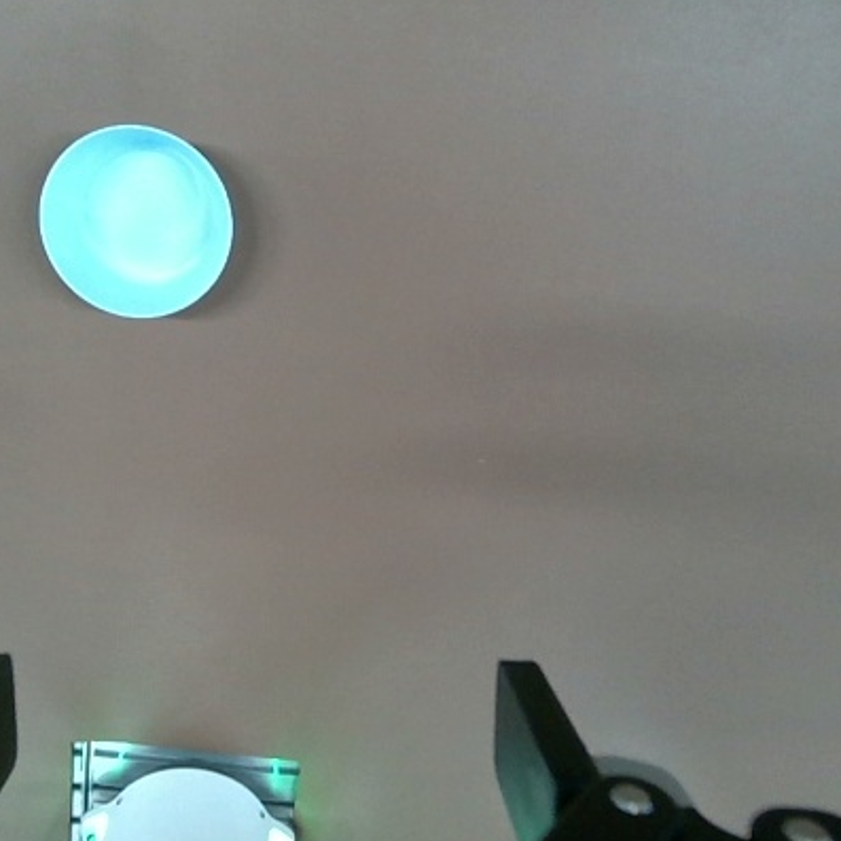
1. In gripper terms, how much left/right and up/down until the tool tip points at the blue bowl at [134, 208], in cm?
left 10.7, then up 12.9
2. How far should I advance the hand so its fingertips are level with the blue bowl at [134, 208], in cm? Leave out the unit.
40.2
